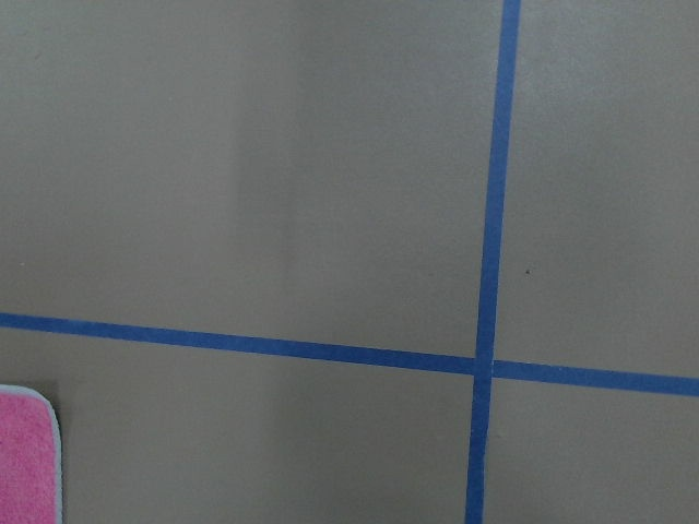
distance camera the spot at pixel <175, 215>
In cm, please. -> around 33.3 cm
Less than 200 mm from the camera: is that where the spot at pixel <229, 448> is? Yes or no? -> no
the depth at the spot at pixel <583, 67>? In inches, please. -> around 11.4 in
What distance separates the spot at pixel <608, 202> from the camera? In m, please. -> around 0.285 m
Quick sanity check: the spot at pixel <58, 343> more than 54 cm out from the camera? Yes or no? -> no
